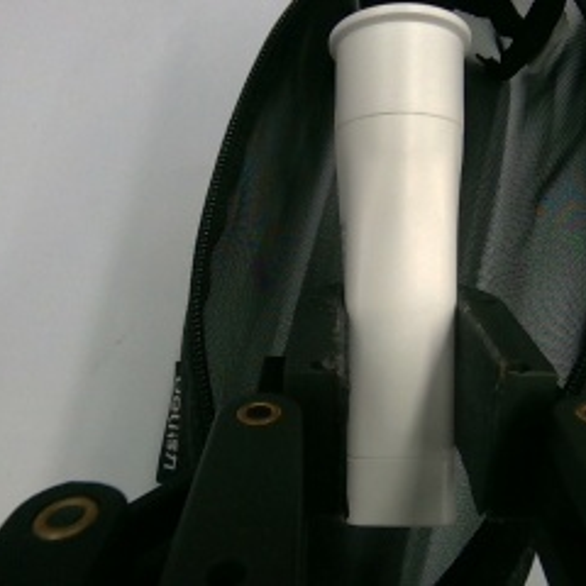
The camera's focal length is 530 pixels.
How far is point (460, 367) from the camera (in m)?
0.095
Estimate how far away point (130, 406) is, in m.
0.172
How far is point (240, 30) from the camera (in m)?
0.202
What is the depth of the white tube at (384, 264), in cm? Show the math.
Physical size ≈ 2.1 cm
Opposite edges: (345, 264), (455, 264)
Apparent size = 455 − 345 = 110 px
Distance = focal length × physical size / apparent size = 530 × 2.1 / 110 = 10.1 cm
